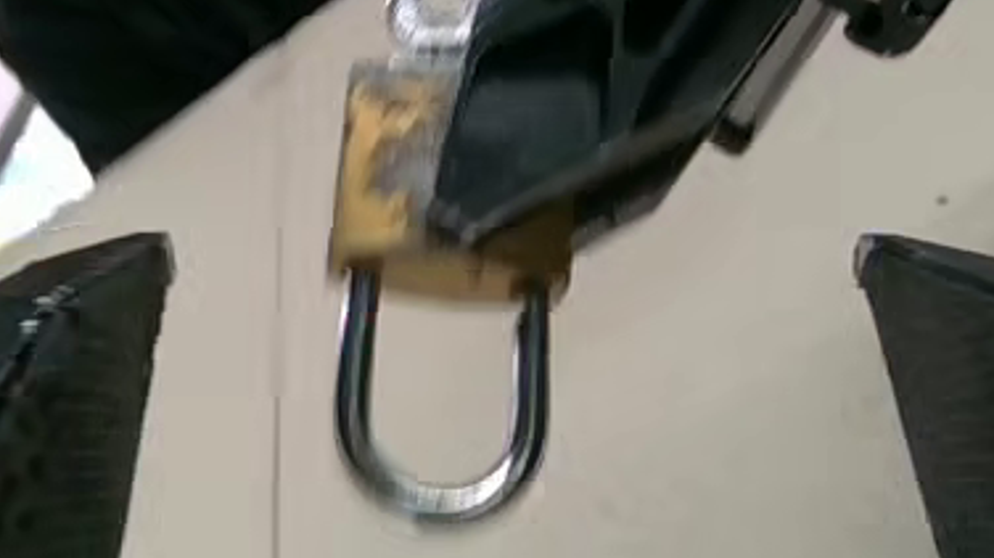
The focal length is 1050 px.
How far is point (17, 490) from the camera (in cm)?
6.6
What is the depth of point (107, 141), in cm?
84.6
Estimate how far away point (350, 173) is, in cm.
10.1
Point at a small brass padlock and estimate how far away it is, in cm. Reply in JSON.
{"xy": [384, 244], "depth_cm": 9.6}
